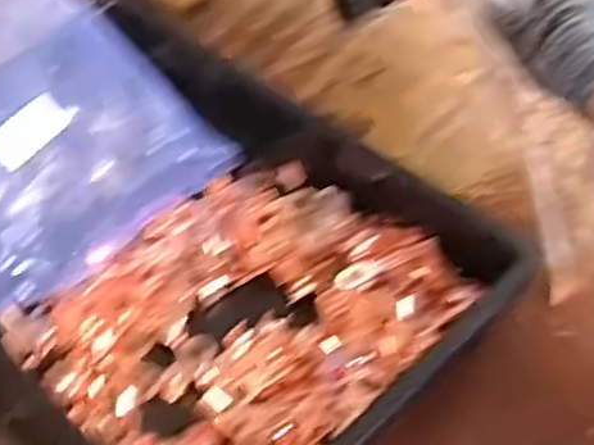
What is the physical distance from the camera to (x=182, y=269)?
0.529 metres

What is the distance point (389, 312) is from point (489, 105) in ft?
0.687

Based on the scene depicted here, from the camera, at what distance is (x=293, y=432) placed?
0.440m

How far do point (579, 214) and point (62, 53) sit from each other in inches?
13.71

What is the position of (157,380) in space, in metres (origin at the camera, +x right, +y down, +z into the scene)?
(-0.082, 0.093, 0.487)

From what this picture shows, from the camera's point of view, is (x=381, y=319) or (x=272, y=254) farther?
(x=272, y=254)

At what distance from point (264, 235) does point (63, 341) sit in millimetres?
142

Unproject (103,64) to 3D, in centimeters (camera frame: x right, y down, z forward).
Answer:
(-12.7, -10.4, 55.2)

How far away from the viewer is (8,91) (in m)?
0.557

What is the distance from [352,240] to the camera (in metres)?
0.508

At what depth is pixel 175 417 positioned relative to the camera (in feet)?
1.520

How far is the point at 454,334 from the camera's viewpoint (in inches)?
18.34

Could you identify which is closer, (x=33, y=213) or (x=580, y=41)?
(x=580, y=41)

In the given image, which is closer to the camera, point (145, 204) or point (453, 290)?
point (453, 290)

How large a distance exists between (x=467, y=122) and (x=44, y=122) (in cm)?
29.7

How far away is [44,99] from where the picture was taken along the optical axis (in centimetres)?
53.1

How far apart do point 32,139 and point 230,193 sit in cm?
13.3

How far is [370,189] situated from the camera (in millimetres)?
527

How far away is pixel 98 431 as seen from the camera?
18.26 inches

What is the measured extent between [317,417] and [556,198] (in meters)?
0.212

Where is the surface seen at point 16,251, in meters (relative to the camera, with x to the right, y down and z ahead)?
(-0.176, 0.018, 0.517)
